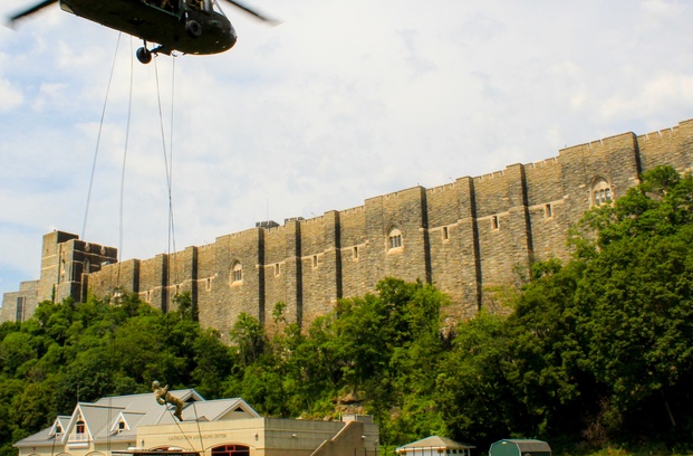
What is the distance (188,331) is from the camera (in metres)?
78.5

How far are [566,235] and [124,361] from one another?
1331 inches

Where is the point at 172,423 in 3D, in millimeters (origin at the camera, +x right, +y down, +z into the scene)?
(-8900, 9932, 49975)

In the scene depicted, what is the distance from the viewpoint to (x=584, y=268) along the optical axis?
50.9 metres

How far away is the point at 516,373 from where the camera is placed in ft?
163

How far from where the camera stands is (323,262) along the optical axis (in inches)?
3050

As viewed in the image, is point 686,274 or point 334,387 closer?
point 686,274

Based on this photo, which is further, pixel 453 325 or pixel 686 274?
pixel 453 325

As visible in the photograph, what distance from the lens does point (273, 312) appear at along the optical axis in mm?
79050

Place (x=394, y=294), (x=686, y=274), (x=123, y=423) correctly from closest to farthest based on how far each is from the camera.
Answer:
(x=686, y=274)
(x=123, y=423)
(x=394, y=294)

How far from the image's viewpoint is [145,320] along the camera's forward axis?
78652 mm

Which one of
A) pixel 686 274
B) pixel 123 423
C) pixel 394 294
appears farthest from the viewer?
pixel 394 294

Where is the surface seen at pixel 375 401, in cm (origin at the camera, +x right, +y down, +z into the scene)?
(180, 1084, 6154)

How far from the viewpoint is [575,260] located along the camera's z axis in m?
54.7

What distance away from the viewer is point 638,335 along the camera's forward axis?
1695 inches

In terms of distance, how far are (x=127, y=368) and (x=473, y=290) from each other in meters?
26.7

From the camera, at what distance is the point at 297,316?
77.7m

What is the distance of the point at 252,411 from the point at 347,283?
23182 mm

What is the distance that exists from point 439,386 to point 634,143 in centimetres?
2011

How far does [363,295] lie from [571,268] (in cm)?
2469

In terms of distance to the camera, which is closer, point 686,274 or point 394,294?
point 686,274

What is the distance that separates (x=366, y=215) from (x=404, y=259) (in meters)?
6.02

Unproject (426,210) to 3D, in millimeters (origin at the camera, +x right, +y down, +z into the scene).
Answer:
(5860, -1275, 71291)
